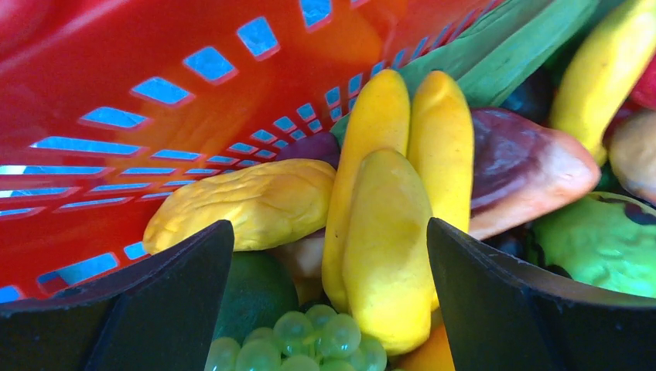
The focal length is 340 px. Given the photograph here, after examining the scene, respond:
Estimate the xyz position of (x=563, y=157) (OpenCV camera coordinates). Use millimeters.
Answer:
(123, -16, 177)

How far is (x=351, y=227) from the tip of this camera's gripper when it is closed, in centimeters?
1.4

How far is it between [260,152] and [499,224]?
158mm

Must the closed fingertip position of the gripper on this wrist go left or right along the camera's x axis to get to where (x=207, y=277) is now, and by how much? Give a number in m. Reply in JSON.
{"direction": "left", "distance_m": 0.043}

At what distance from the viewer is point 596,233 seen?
0.595 feet

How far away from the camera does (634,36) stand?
177 millimetres

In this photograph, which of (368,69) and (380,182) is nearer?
(380,182)

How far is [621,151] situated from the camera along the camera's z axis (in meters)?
0.24

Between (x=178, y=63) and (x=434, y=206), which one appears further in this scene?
(x=434, y=206)

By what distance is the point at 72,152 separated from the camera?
0.324 feet

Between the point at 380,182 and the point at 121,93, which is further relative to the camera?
the point at 380,182

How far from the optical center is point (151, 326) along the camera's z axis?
0.08m

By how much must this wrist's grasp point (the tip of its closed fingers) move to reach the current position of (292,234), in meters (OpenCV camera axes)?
(-0.021, 0.008, 0.035)

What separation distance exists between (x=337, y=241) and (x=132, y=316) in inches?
4.18

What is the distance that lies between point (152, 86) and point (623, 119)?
1.023 ft

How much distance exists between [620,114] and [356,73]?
216 mm

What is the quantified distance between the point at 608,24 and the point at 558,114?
0.06 m

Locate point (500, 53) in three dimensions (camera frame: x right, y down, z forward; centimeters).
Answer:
(9.6, -7.6, 19.0)

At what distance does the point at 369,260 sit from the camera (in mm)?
155

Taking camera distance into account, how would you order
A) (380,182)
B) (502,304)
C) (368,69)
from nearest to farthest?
1. (502,304)
2. (380,182)
3. (368,69)

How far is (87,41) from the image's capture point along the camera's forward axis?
64mm

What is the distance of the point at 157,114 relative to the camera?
0.10 m

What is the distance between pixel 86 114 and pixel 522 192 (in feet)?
0.65

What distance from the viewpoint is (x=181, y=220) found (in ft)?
0.61

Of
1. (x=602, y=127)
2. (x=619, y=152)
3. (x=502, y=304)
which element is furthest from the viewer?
(x=619, y=152)

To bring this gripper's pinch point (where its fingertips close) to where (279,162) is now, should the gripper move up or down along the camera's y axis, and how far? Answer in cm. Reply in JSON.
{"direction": "up", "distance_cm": 3.3}

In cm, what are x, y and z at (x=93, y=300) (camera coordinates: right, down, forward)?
(-4.8, 2.3, 6.7)
